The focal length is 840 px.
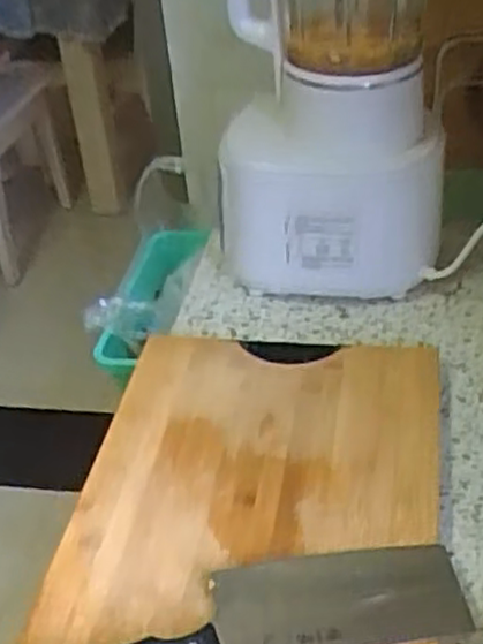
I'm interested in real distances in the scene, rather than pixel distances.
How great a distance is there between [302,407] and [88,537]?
0.222m

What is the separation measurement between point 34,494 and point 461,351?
1139mm

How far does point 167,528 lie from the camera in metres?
0.667

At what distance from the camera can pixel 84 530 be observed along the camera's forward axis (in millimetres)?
670

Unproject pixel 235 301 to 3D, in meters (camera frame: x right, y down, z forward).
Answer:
(-0.006, -0.022, 0.936)

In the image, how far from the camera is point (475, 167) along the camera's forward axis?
1.071 meters

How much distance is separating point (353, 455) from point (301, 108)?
0.376 meters

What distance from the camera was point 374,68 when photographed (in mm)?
776

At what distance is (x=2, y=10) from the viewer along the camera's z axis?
2313 millimetres

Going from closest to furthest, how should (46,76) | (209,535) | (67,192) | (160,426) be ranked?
1. (209,535)
2. (160,426)
3. (46,76)
4. (67,192)

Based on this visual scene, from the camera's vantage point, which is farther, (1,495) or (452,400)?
(1,495)

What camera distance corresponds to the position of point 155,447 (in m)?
0.724

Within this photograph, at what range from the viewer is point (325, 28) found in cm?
81.6

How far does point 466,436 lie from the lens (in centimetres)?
74.7

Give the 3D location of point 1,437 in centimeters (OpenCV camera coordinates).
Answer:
(-54.2, 26.3, 194.6)

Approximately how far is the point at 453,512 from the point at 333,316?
0.935 feet

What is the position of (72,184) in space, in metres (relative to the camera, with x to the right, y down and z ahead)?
(-0.528, -0.428, 2.719)

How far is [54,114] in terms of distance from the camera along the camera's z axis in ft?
8.194

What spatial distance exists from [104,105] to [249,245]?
151.8cm

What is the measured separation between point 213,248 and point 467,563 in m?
0.486

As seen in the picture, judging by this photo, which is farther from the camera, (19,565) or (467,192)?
(19,565)

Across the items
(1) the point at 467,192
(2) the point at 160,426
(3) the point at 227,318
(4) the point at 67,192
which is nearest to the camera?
(2) the point at 160,426

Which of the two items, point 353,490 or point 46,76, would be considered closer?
point 353,490
